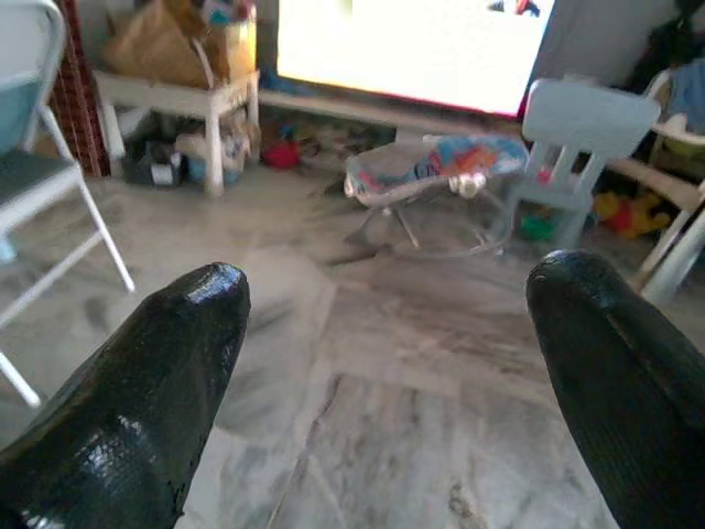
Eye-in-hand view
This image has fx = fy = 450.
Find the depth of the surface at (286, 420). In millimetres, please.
962 millimeters
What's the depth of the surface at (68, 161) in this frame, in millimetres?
991 millimeters
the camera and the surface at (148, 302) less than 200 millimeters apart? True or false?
True
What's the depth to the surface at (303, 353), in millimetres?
1126 millimeters
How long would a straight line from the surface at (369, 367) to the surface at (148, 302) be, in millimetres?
1070 millimeters
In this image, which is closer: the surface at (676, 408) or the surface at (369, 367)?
The surface at (676, 408)
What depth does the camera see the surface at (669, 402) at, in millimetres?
62 millimeters
